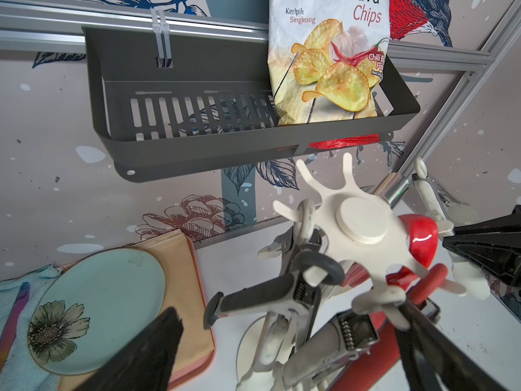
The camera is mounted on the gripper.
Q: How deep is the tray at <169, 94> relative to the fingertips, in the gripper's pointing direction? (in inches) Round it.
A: approx. 9 in
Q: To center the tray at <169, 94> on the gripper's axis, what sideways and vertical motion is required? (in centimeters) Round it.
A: left by 14 cm, then up by 7 cm
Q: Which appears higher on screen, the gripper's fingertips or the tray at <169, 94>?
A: the tray at <169, 94>
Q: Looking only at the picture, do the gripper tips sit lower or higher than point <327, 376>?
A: higher
